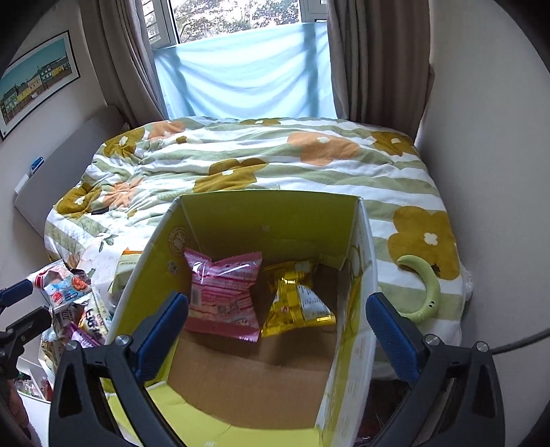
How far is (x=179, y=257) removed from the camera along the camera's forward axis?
0.946 ft

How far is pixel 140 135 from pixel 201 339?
1.272m

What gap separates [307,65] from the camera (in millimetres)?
966

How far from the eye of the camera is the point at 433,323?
1.213 ft

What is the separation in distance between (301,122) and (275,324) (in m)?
1.005

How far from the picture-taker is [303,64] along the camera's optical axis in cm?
96.2

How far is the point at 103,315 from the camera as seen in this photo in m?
0.251

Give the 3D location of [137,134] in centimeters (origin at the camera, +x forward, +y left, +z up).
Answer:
(99.7, 84.8, 61.6)

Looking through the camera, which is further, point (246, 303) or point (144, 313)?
point (246, 303)

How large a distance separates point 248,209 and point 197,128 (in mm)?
1079

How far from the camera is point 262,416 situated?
0.195 m

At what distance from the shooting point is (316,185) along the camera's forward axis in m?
0.687

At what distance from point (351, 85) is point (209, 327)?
127.2cm

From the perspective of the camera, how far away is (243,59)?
38.56 inches

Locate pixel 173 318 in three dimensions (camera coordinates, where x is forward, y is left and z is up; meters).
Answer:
(0.087, 0.048, -0.040)

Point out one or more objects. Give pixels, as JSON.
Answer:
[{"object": "box", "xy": [358, 309]}]

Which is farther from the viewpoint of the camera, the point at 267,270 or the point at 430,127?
the point at 430,127

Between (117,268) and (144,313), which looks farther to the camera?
(117,268)
